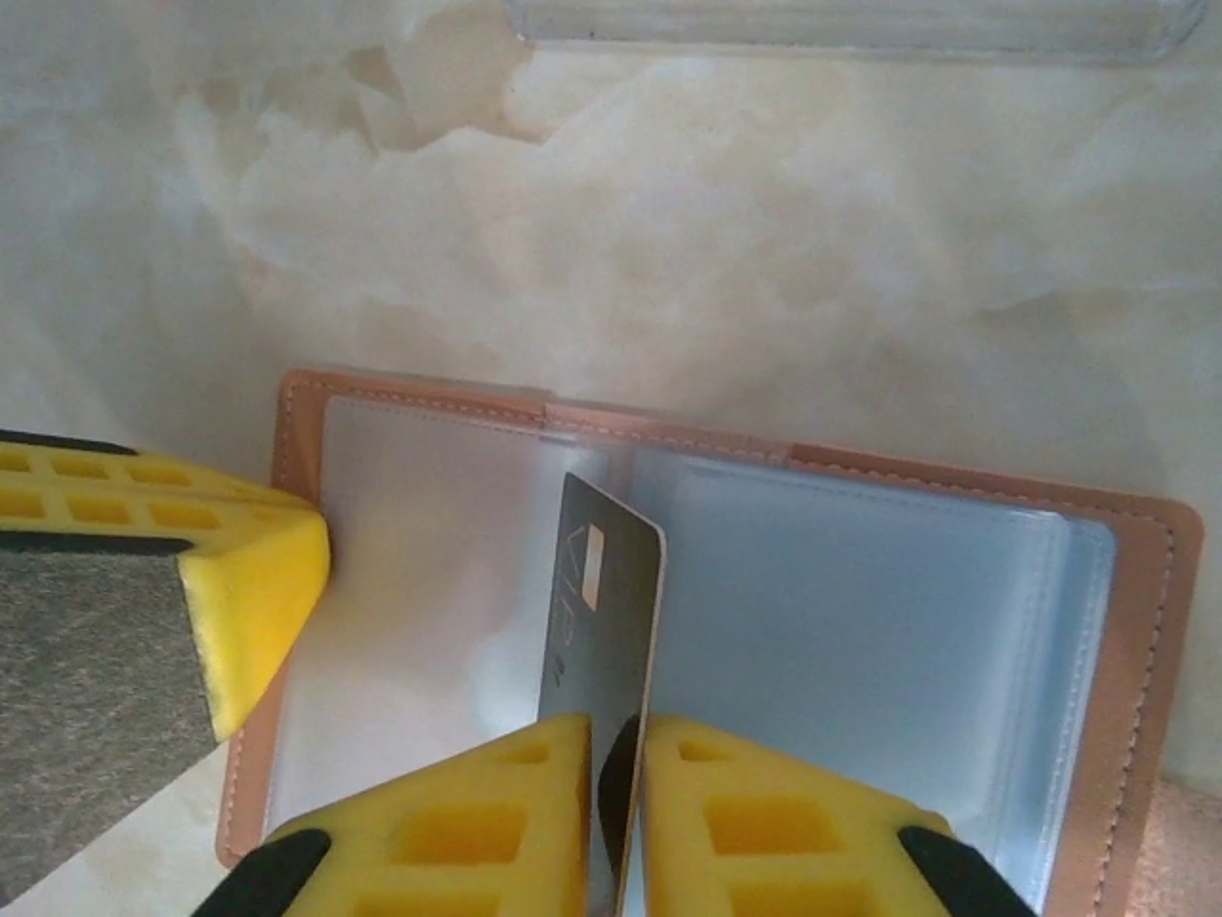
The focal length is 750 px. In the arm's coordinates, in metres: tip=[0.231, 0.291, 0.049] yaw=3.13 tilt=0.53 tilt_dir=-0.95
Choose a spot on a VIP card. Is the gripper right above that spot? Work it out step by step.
VIP card: at (604, 602)
Going straight down, the gripper lands at: (680, 672)
Error right in the image ≈ -0.004 m
Error up in the image ≈ 0.016 m
Image right, in the arm's axes = (cos(yaw), sin(yaw)) = (cos(3.13), sin(3.13)) = (-1.000, 0.012)
Image up, in the arm's axes = (-sin(yaw), cos(yaw)) = (-0.012, -1.000)
Move = error right · image right + error up · image up = -0.004 · (-1.000, 0.012) + 0.016 · (-0.012, -1.000) = (0.004, -0.016) m
Target = tip + move = (0.231, 0.291) + (0.004, -0.016) = (0.235, 0.275) m
Distance to move = √(0.004² + (-0.016)²) = 0.016 m
Lined up (within 0.02 m)? 0.016 < 0.02, so yes
